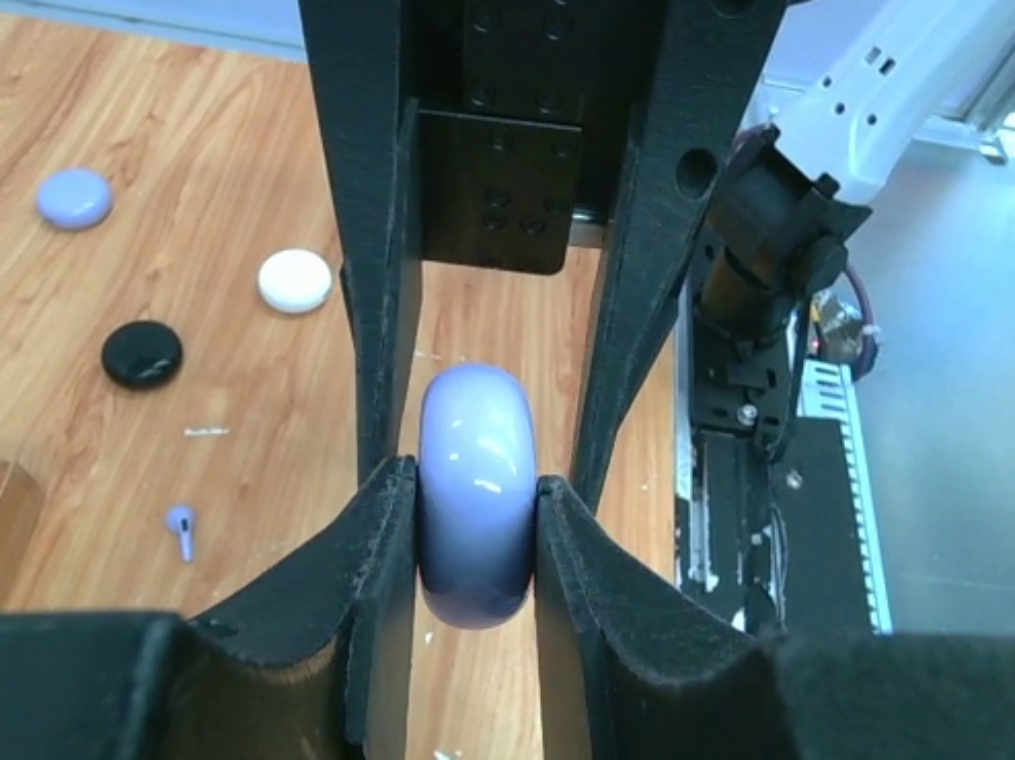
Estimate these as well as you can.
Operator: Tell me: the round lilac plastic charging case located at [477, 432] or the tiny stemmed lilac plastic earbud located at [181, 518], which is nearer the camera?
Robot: the round lilac plastic charging case
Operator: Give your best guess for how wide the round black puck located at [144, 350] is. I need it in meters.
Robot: 0.048 meters
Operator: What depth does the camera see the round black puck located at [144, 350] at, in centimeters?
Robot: 50.1 centimeters
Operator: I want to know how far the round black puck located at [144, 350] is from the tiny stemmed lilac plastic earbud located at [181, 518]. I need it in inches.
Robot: 4.6 inches
